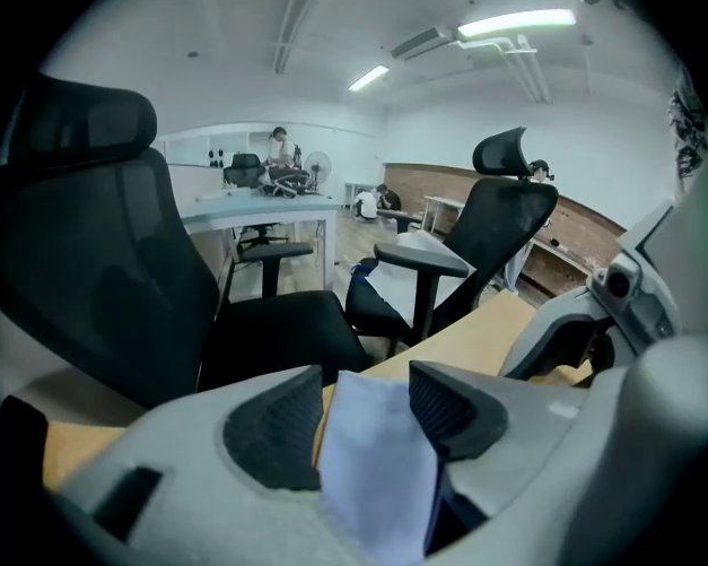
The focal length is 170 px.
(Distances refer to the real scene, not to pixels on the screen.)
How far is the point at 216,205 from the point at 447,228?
367.8cm

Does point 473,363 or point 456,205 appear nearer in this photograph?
point 473,363

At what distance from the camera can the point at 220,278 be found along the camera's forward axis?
4.036 feet

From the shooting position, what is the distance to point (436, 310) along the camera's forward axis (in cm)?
57.4

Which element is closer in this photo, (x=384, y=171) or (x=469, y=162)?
(x=469, y=162)

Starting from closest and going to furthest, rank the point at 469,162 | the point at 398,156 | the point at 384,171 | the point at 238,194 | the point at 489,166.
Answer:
the point at 489,166
the point at 238,194
the point at 469,162
the point at 398,156
the point at 384,171

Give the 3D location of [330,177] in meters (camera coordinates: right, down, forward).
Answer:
(-0.652, -2.799, 4.114)

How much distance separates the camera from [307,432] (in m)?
0.07

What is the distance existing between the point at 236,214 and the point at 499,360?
84.6 centimetres

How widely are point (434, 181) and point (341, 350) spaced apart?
3977 millimetres

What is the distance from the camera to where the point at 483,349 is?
0.441ft

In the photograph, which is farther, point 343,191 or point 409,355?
point 343,191

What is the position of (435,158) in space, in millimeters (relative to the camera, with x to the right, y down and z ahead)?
(1683, -2625, 2890)

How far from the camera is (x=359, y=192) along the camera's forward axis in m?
4.33

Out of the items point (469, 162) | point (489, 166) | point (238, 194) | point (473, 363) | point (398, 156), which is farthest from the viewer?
point (398, 156)

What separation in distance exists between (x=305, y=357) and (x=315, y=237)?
229.0 cm

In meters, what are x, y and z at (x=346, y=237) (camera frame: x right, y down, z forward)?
(-0.128, -0.719, 2.657)

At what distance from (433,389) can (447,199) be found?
375.8 cm

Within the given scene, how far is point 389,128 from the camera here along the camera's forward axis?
3669mm

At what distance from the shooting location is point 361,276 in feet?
2.74

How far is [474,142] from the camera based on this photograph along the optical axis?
2081 mm

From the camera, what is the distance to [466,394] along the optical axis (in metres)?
0.05

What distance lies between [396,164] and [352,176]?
124.9cm
